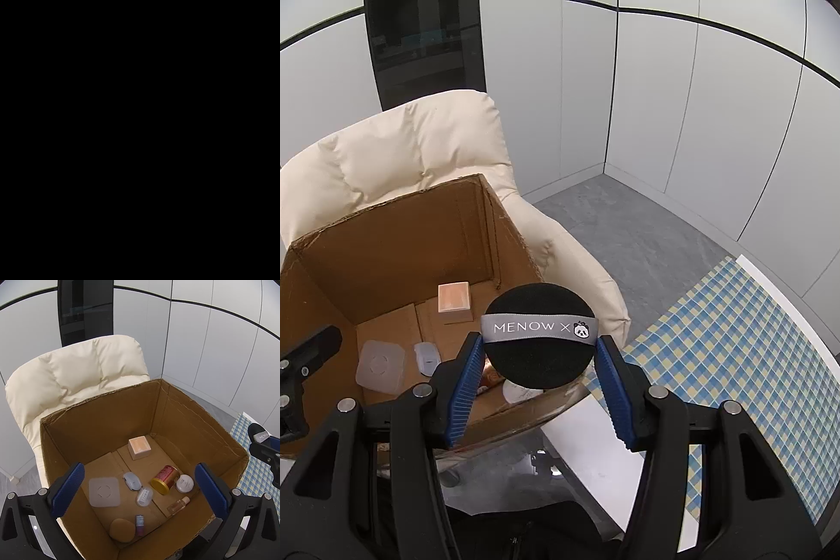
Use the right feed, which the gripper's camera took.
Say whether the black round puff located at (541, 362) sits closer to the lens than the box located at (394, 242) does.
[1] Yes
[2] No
[1] Yes
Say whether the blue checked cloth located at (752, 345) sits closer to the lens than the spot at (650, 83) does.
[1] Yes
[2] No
[1] Yes
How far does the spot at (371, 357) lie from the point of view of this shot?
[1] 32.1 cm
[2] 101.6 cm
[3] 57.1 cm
[1] 32.1 cm
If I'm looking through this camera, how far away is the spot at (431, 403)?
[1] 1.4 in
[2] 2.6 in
[2] 2.6 in
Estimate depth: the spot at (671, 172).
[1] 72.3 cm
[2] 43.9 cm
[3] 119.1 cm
[3] 119.1 cm
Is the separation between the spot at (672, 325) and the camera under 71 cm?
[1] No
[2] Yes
[2] Yes
